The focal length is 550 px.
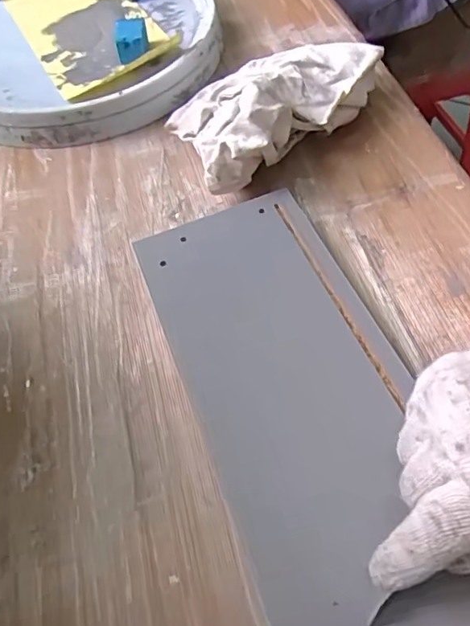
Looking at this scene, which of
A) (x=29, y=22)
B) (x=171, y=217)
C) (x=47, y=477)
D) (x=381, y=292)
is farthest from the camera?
(x=29, y=22)

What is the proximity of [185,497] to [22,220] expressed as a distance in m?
0.262

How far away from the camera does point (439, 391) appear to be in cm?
27.2

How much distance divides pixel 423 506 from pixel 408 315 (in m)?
0.151

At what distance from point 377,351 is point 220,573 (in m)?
0.154

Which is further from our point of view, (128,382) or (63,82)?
(63,82)

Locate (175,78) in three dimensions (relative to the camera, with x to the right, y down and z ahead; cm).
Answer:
(-5.6, -21.9, 48.6)

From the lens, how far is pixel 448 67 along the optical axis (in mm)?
1057

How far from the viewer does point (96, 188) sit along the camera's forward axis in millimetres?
456

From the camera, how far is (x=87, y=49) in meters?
0.531

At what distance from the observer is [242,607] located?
29.8cm

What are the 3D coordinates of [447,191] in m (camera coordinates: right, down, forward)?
(0.171, -0.098, 0.424)

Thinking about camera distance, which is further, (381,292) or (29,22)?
(29,22)

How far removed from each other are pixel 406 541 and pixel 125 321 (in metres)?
0.224

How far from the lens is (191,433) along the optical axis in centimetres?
34.2

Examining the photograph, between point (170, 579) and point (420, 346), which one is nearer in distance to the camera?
point (170, 579)

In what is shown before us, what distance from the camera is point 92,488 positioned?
0.333 m

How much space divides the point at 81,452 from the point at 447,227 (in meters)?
0.299

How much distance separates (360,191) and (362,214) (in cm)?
2.4

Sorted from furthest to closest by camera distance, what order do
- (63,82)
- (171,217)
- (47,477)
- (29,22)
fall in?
(29,22), (63,82), (171,217), (47,477)

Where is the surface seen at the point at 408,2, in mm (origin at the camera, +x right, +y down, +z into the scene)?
(283, -507, 828)

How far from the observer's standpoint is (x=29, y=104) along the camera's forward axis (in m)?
0.499

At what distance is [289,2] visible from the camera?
0.602m
